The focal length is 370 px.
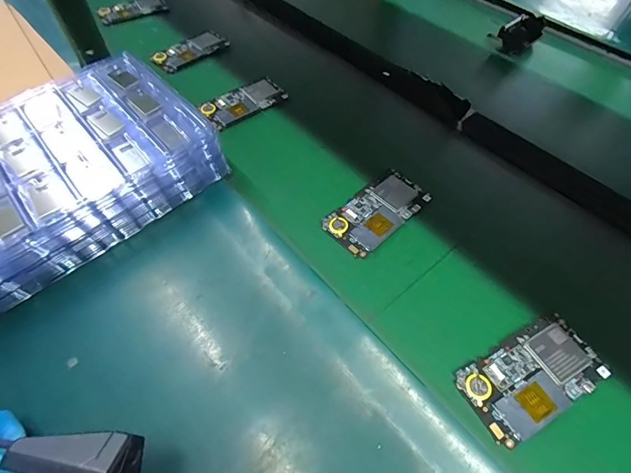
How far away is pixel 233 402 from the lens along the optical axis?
0.310 metres

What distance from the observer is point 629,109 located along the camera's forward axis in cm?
57.3

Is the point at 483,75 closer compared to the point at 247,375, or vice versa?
the point at 247,375

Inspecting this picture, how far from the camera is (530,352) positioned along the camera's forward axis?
0.330 meters

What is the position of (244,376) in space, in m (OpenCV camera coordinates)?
(-0.062, 0.122, 0.322)

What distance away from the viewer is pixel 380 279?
378 millimetres

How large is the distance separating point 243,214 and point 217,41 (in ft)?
1.228

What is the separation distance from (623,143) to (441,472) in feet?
1.890

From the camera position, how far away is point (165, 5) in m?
0.702

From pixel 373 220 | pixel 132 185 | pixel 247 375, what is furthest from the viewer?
pixel 373 220

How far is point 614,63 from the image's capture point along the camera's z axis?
60.2 cm

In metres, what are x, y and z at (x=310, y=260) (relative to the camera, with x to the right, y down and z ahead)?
(-0.005, 0.024, 0.382)

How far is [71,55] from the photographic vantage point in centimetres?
58.2

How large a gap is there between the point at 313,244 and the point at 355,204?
72 millimetres

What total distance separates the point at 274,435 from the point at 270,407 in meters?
0.021

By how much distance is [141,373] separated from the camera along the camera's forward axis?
0.326 m

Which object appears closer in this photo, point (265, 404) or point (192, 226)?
point (265, 404)

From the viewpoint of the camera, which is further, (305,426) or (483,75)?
(483,75)

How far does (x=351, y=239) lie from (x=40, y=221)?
0.294 metres

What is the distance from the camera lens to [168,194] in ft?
1.319

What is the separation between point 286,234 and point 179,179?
130 millimetres

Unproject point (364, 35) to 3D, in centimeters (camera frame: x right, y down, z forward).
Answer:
(12.6, -52.4, 96.4)

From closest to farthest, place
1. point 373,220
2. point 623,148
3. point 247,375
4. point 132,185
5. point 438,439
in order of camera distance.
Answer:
1. point 438,439
2. point 247,375
3. point 132,185
4. point 373,220
5. point 623,148
